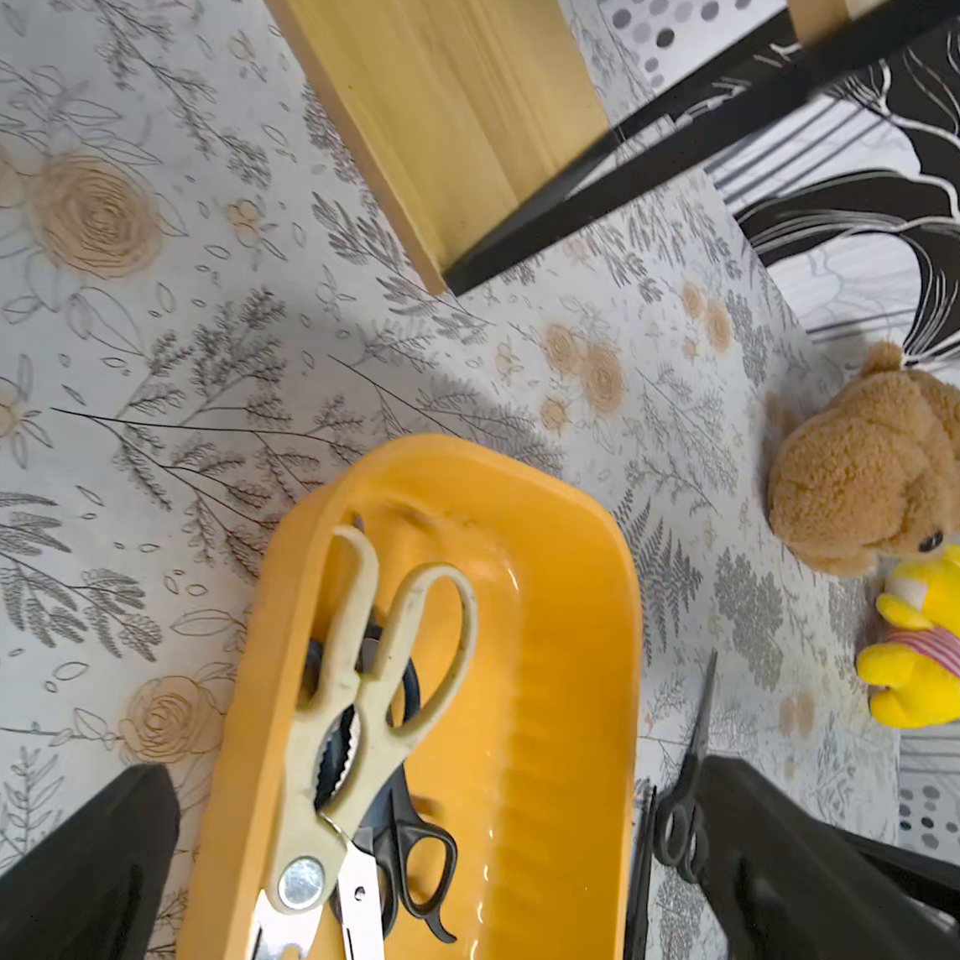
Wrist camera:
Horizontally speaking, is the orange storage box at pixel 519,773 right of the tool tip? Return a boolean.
True
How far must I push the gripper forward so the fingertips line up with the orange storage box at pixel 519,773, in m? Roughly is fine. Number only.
0.11
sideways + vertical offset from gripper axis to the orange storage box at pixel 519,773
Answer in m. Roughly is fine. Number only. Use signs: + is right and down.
0.04, 0.15
